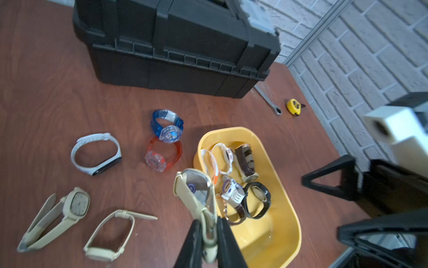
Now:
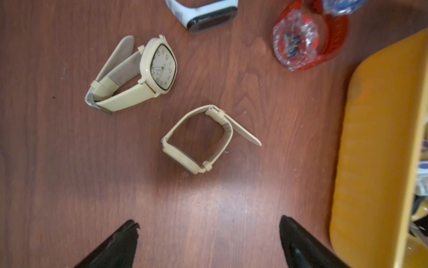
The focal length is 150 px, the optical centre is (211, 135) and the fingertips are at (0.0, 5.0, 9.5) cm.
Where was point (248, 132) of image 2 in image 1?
[146, 215]
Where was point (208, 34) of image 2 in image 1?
[107, 173]
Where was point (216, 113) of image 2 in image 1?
[121, 213]
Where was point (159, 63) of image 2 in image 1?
[76, 202]
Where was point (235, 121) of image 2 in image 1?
[135, 212]
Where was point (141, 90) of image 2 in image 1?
[65, 223]
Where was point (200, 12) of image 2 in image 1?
[99, 167]
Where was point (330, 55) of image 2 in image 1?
[176, 159]
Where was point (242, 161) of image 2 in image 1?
[149, 235]
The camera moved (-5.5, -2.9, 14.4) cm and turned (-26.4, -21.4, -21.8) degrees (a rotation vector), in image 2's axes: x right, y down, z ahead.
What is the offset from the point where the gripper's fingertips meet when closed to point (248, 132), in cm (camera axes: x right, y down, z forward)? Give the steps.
Match in image 1: (146, 215)
Lens distortion: small
Without the rotation = (146, 215) rotated by (26.4, 21.4, 21.8) degrees = (200, 122)
Parallax in x = 200 - 248 = -48 px
Pixels from centre = 200 - 211 = -11 px
Depth = (focal length * move right - pixels from centre * move ahead) / parallax = (150 * (-5.5) - (-11) * 14.4) / (-48) = (-825 - (-158.4)) / (-48) = -666.6 / (-48) = 13.9 cm
Right of the camera = (x - centre x) * depth / focal length = (248 - 211) * 13.9 / 150 = 3.4 cm
Down from the camera = (y - centre y) * depth / focal length = (132 - 135) * 13.9 / 150 = -0.3 cm
Offset = (right, down, depth) - fingertips = (3.4, -0.3, 13.9) - (0.0, 5.0, 9.5) = (3.4, -5.3, 4.4) cm
Is that point where the fingertips would close? no
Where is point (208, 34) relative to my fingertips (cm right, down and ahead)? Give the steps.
Match in image 1: (107, 173)
Lens distortion: small, but non-square pixels can throw off triangulation
Depth ~ 13.8 cm
Right of the camera ~ -0.3 cm
Down from the camera ~ -8.7 cm
Offset = (right, down, depth) - fingertips = (-0.3, -8.7, 13.8) - (0.0, 5.0, 9.5) = (-0.3, -13.7, 4.3) cm
Is that point where the fingertips would close? no
